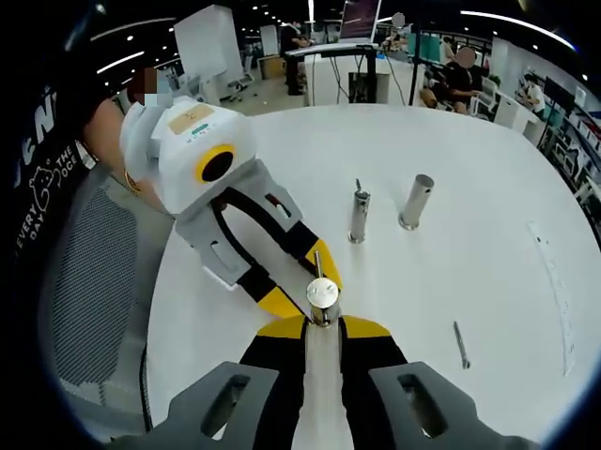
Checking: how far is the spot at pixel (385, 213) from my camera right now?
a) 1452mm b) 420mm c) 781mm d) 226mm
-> d)
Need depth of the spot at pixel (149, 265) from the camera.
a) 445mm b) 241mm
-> b)
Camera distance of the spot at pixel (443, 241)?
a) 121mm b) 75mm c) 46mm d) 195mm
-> d)
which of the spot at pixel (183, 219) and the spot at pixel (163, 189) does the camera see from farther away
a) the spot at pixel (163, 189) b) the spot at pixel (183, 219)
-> b)
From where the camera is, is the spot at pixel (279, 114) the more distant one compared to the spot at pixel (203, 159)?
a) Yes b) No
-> a)
